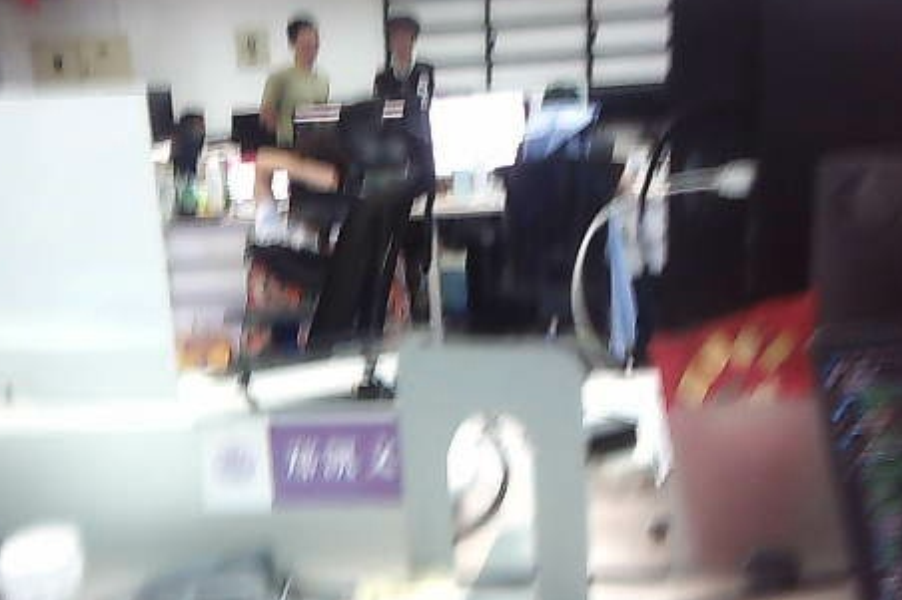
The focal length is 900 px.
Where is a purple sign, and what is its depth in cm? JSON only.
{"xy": [326, 461], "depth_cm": 76.6}
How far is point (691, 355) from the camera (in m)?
0.78
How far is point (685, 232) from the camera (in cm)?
90.0
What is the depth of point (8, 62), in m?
6.13
